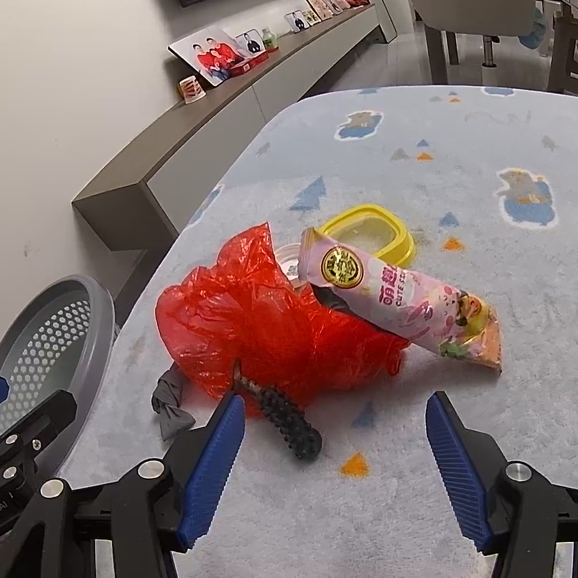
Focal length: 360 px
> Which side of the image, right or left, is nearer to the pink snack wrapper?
Right
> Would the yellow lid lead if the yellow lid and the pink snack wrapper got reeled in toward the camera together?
No
